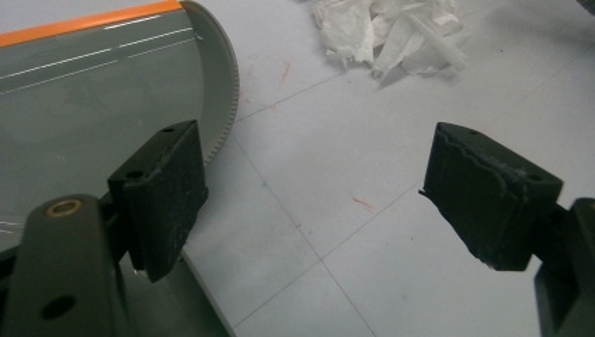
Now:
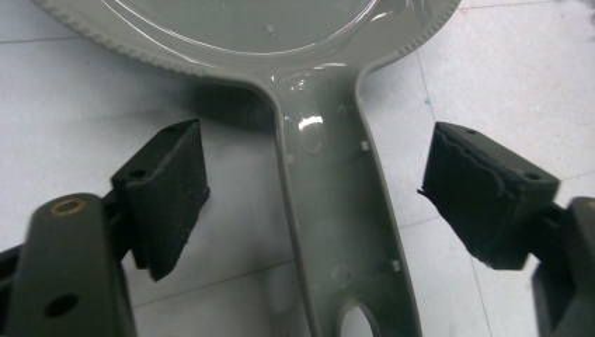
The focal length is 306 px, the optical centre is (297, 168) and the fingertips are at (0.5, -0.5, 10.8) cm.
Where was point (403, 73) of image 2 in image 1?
[236, 171]
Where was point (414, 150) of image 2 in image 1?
[266, 227]
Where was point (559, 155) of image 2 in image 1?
[387, 179]
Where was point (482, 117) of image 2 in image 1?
[314, 178]
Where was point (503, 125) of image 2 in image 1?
[334, 177]
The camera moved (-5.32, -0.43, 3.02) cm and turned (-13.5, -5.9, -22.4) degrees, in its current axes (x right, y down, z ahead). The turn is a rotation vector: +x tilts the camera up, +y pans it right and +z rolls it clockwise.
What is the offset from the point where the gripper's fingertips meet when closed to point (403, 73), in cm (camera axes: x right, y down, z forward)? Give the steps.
Same point in image 1: (236, 171)
Lens distortion: small
Corrected for the turn = (236, 171) rotated by (13.5, 5.9, 22.4) degrees = (284, 82)
Shift in x = 284 − 403 = -119 px
Pixels from centre = 284 − 297 = -13 px
Depth = (focal length × move right − pixels from centre × move ahead) ÷ shift = (306 × (-5.32) − (-13) × 3.02) ÷ (-119) = (-1627.92 − (-39.26)) ÷ (-119) = -1588.66 ÷ (-119) = 13.4 cm
Right of the camera = (x − centre x) × depth ÷ focal length = (403 − 297) × 13.4 ÷ 306 = 4.6 cm
Down from the camera = (y − centre y) × depth ÷ focal length = (73 − 168) × 13.4 ÷ 306 = -4.2 cm
Offset = (right, down, depth) − fingertips = (4.6, -4.2, 13.4) − (0.5, -0.5, 10.8) = (4.1, -3.7, 2.6) cm
Is that point where the fingertips would close? no
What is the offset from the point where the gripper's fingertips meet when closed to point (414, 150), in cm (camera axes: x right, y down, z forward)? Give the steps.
Same point in image 1: (266, 227)
Lens distortion: small
Corrected for the turn = (266, 227) rotated by (13.5, 5.9, 22.4) degrees = (291, 146)
Shift in x = 291 − 414 = -123 px
Pixels from centre = 291 − 297 = -6 px
Depth = (focal length × move right − pixels from centre × move ahead) ÷ shift = (306 × (-5.32) − (-6) × 3.02) ÷ (-123) = (-1627.92 − (-18.12)) ÷ (-123) = -1609.8 ÷ (-123) = 13.1 cm
Right of the camera = (x − centre x) × depth ÷ focal length = (414 − 297) × 13.1 ÷ 306 = 5.0 cm
Down from the camera = (y − centre y) × depth ÷ focal length = (150 − 168) × 13.1 ÷ 306 = -0.8 cm
Offset = (right, down, depth) − fingertips = (5.0, -0.8, 13.1) − (0.5, -0.5, 10.8) = (4.5, -0.3, 2.3) cm
Is that point where the fingertips would close? no
